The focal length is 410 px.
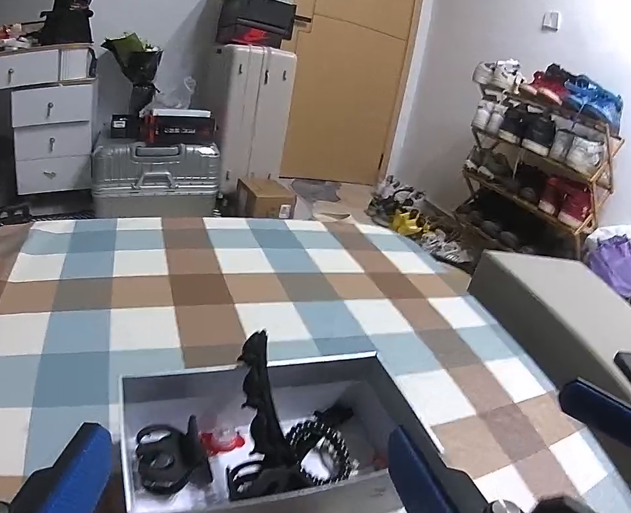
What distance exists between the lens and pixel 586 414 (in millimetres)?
154

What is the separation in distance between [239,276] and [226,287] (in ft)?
0.099

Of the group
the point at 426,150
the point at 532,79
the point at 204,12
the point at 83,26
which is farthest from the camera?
the point at 426,150

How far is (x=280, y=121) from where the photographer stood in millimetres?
1695

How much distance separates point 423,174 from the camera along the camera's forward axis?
242.5 cm

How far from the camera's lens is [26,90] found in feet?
3.911

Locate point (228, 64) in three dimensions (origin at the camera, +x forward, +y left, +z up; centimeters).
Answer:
(153.5, 32.7, 81.2)

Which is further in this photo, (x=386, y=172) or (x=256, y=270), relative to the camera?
(x=386, y=172)

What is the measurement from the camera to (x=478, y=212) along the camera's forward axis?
1757 mm

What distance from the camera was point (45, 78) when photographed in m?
1.202

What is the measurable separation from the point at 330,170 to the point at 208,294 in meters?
2.168

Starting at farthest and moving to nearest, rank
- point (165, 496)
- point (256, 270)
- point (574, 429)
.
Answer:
point (256, 270)
point (574, 429)
point (165, 496)

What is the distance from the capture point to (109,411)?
0.254m

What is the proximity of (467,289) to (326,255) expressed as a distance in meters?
0.250

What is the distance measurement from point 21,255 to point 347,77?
2.190 meters

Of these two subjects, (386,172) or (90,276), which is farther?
(386,172)

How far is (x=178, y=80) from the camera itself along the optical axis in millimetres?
1863

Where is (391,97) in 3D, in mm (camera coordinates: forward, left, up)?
(2410, -498, 1009)

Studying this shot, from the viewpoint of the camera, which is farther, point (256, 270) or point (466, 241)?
point (466, 241)

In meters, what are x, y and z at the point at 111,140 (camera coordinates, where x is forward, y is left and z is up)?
(1.356, 0.739, 0.466)

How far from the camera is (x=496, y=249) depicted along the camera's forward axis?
1621 millimetres

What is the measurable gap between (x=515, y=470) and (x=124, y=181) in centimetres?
143.2

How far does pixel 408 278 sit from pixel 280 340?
252 mm
